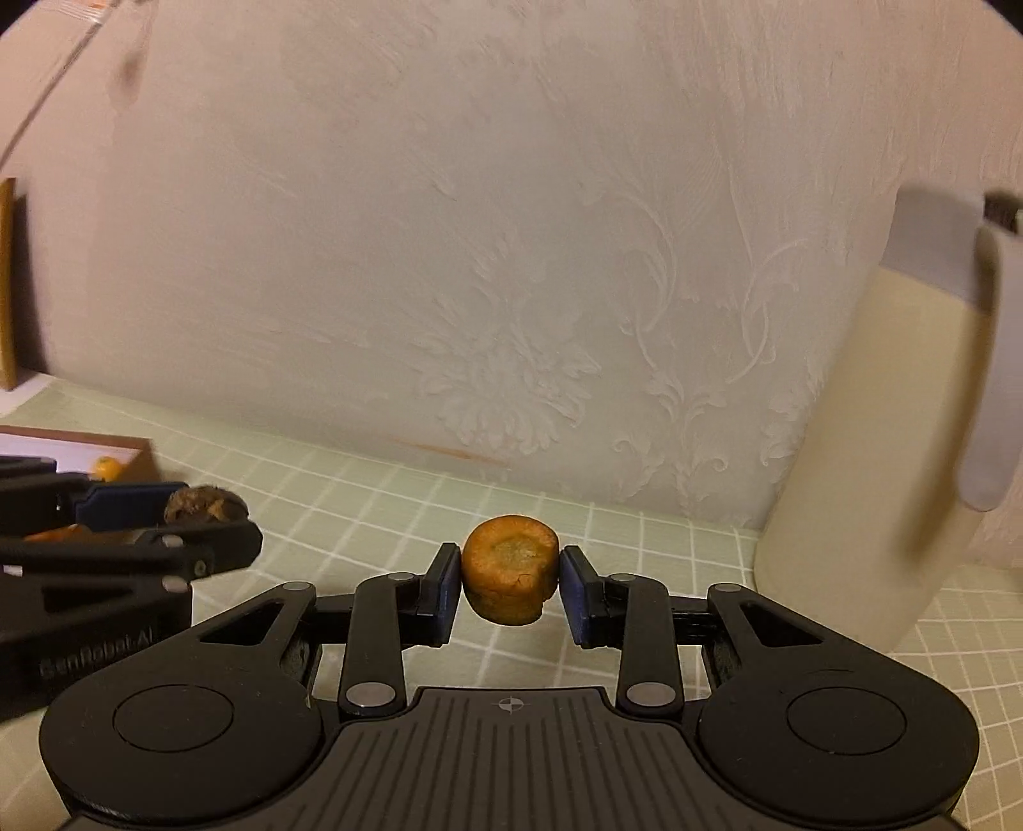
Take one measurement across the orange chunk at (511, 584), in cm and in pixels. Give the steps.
Real size ≈ 3.4 cm
Edges: (511, 515), (511, 626)
Size in pixels = 626 - 515 = 111 px
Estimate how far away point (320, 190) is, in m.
0.308
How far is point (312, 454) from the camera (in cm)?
37.6
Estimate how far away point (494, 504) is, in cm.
34.4
